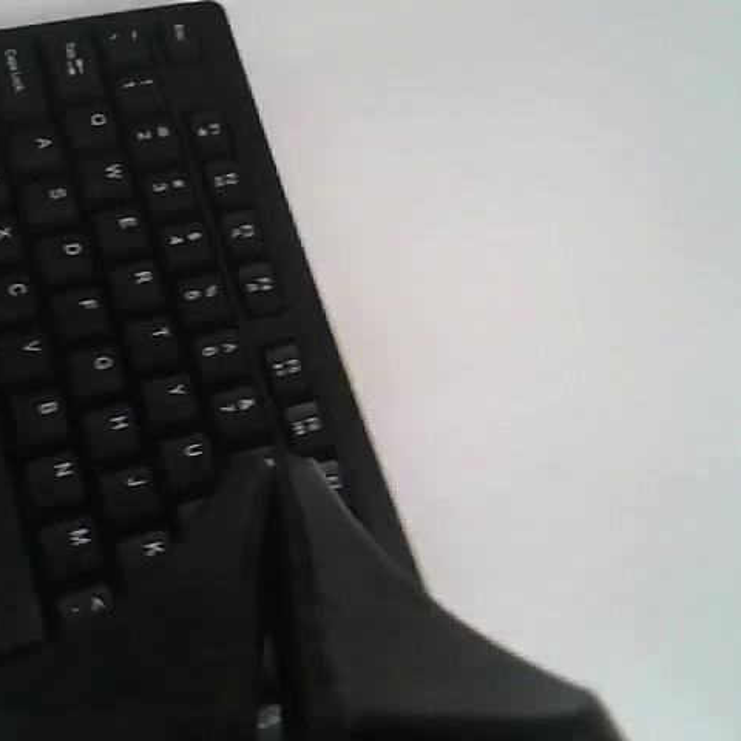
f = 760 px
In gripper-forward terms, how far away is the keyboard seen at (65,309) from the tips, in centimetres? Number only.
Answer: 12.2
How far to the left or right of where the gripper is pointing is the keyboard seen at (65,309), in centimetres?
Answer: left by 6.1
